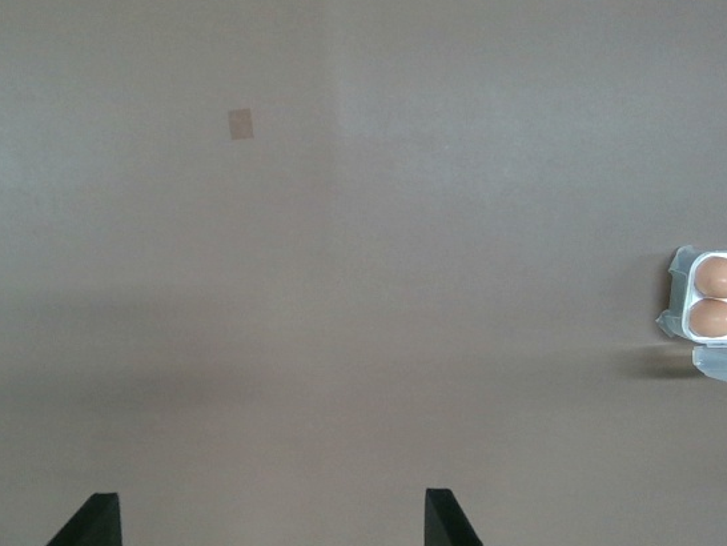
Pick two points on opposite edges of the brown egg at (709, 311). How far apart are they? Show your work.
Real size: about 3.9 cm
Endpoints: (709, 298), (709, 336)
Size in the image = 336 - 298 = 38 px
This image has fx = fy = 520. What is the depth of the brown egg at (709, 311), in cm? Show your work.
Distance = focal length * real size / size in the image = 520 * 3.9 / 38 = 53.4 cm
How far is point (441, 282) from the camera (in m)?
0.571
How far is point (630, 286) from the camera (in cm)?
57.6
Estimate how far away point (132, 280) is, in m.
0.564
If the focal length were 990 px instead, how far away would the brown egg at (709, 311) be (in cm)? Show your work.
Distance = focal length * real size / size in the image = 990 * 3.9 / 38 = 101.6 cm
